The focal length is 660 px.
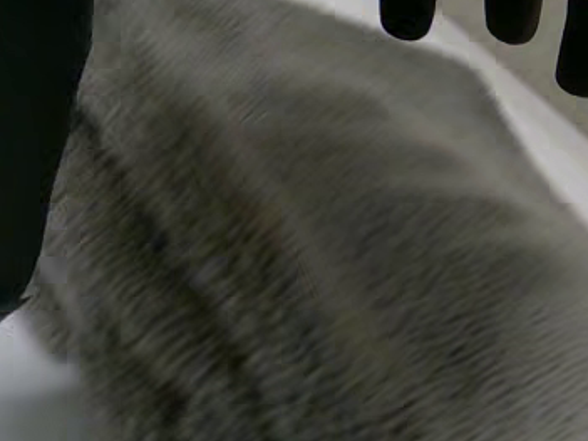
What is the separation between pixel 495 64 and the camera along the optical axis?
84.2 cm

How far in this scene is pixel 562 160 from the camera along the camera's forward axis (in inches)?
22.83

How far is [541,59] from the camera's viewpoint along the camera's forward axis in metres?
0.812

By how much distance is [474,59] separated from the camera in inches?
31.75

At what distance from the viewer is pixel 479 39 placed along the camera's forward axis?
88.3 cm
